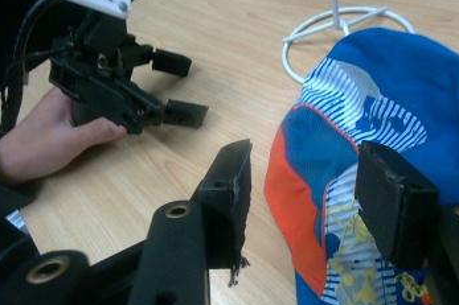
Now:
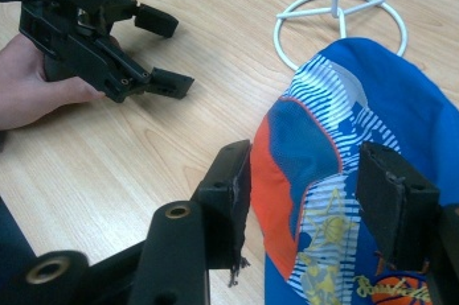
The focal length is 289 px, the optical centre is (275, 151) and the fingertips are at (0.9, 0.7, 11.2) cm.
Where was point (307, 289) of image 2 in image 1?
[344, 304]
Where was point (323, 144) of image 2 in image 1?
[341, 144]
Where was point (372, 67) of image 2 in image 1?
[380, 54]
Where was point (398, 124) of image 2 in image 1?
[419, 103]
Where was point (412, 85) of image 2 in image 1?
[424, 54]
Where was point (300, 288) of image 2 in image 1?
[337, 304]
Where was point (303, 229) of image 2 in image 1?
[328, 230]
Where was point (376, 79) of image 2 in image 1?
[386, 65]
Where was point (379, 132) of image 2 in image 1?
[399, 118]
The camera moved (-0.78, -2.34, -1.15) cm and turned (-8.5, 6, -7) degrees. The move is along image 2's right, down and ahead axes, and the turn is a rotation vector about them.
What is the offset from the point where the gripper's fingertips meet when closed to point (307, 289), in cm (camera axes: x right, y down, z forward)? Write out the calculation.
Match in image 1: (344, 304)
Lens distortion: small
Corrected for the turn = (344, 304) rotated by (8.5, -6, 7) degrees = (294, 256)
Shift in y = 256 − 289 = -33 px
Pixels from centre = 256 − 151 = 105 px
Depth = (focal length × move down − pixels from centre × move ahead) / shift = (289 × (-2.34) − 105 × (-1.15)) / (-33) = (-676.26 − (-120.75)) / (-33) = -555.51 / (-33) = 16.8 cm
Right of the camera = (x − centre x) × depth / focal length = (307 − 275) × 16.8 / 289 = 1.9 cm
Down from the camera = (y − centre y) × depth / focal length = (289 − 151) × 16.8 / 289 = 8.0 cm
From the fingertips = (right, down, depth) − fingertips = (1.9, 8.0, 16.8) − (0.9, 0.7, 11.2) = (1.0, 7.3, 5.6) cm
Between the fingers? no
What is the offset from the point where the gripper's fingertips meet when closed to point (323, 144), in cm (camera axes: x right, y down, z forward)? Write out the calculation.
Match in image 1: (341, 144)
Lens distortion: small
Corrected for the turn = (341, 144) rotated by (8.5, -6, 7) degrees = (313, 108)
Shift in y = 108 − 144 = -36 px
Pixels from centre = 108 − 151 = -43 px
Depth = (focal length × move down − pixels from centre × move ahead) / shift = (289 × (-2.34) − (-43) × (-1.15)) / (-36) = (-676.26 − 49.45) / (-36) = -725.71 / (-36) = 20.2 cm
Right of the camera = (x − centre x) × depth / focal length = (323 − 275) × 20.2 / 289 = 3.4 cm
Down from the camera = (y − centre y) × depth / focal length = (144 − 151) × 20.2 / 289 = -0.5 cm
From the fingertips = (right, down, depth) − fingertips = (3.4, -0.5, 20.2) − (0.9, 0.7, 11.2) = (2.5, -1.2, 9.0) cm
Between the fingers? no
